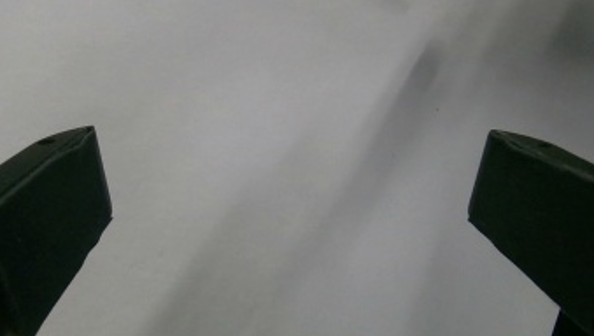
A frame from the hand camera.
Depth estimate for point (23, 293), please. No need to be exact.
=> 6 cm
How far do you reckon point (256, 74) is from point (370, 51)? No need to be exact.
=> 6 cm
What is the Euclidean distance between point (288, 30) and point (132, 249)? No need to be exact.
=> 14 cm
Identify the one closer to the camera: point (132, 249) or point (370, 51).
=> point (132, 249)
Kindly provide the distance between point (77, 319) and point (155, 37). No need to be exact.
=> 14 cm
Please verify whether the lens is less than 48 cm from point (288, 30). Answer yes or no.
=> yes
From where the camera stands, is point (77, 319) or point (256, 74) closer?
=> point (77, 319)
How far back from the lens is point (155, 37)? No need to be exact.
=> 19 cm
